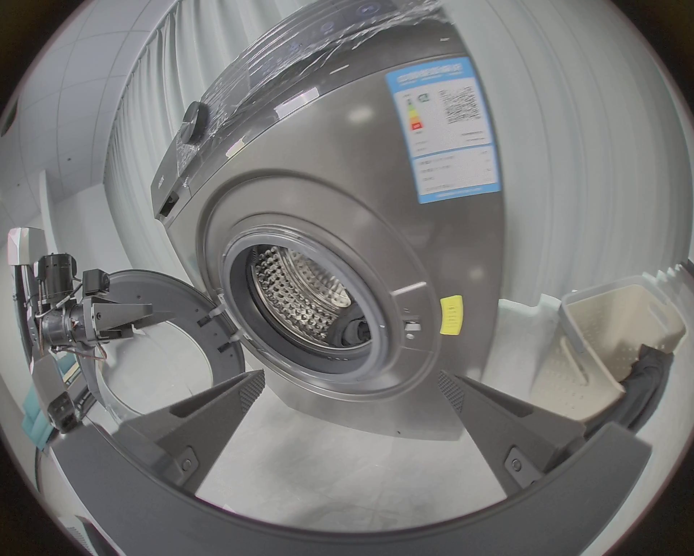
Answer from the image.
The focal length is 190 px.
1. From the camera, how far is the spot at (351, 417) in centimeters? No need to be exact.
44
2. depth of the spot at (317, 302)
Answer in centimeters. No need to be exact.
59
3. closer to camera: the spot at (213, 237) or the spot at (373, 139)?
spot at (373, 139)
4. At what distance from the camera does the spot at (189, 380) appear in centimeters? No need to be exact.
32
5. How far from the camera would you say the spot at (218, 366) is in centimeters? No need to be exact.
36
6. Give me the direct distance from the spot at (189, 380) to the spot at (218, 366). Answer in centimeters. No need to be exact.
8
7. What's the depth of the spot at (263, 319) in this frame in centimeters? No need to be exact.
42
8. Estimate, in the real 3D scene, the distance from the spot at (263, 319) to the spot at (351, 417). Answer in centimeters. No need to be exact.
35
